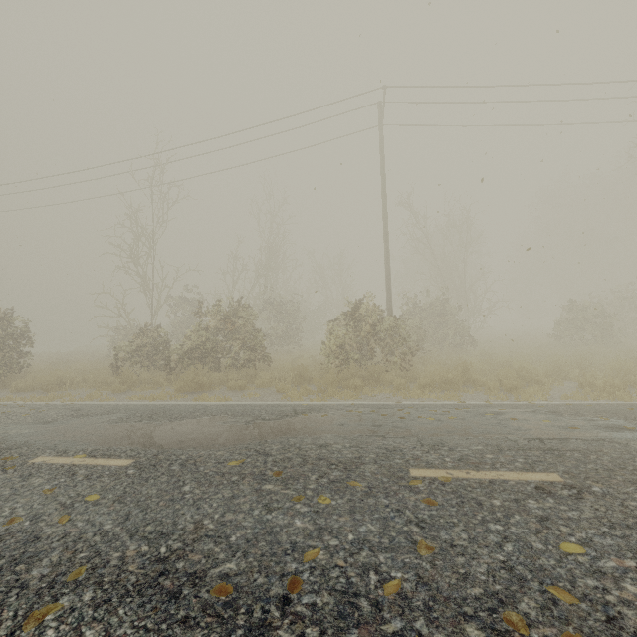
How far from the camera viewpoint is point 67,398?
9.95 metres

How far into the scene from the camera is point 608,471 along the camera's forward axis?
3.37 meters

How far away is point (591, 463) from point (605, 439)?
3.38 ft

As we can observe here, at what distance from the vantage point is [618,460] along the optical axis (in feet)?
11.9

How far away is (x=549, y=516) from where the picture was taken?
2668 millimetres

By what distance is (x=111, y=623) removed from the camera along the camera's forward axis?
6.20 ft

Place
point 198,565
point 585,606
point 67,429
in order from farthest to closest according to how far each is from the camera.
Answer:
point 67,429 > point 198,565 > point 585,606

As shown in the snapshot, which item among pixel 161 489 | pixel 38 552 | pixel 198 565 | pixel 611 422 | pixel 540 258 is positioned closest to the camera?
pixel 198 565

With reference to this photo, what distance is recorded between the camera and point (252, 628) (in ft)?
5.96

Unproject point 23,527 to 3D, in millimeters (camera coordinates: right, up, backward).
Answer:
(-2633, -1860, -2842)

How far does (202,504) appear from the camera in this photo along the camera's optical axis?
3.08 meters

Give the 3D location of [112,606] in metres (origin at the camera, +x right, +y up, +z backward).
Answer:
(-1.29, -1.81, -2.00)

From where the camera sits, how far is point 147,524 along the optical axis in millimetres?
2805

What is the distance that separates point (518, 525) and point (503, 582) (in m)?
0.69

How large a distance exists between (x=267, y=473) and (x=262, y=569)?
1433 mm

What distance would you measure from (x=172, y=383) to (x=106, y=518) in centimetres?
955

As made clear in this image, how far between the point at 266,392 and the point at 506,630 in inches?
326

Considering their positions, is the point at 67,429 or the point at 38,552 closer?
the point at 38,552

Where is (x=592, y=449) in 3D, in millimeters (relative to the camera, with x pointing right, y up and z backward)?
(3397, -1621, -3945)

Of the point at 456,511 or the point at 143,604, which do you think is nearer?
the point at 143,604

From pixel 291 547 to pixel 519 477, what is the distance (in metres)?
2.46

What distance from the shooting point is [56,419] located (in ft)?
21.4

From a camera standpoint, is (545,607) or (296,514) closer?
(545,607)
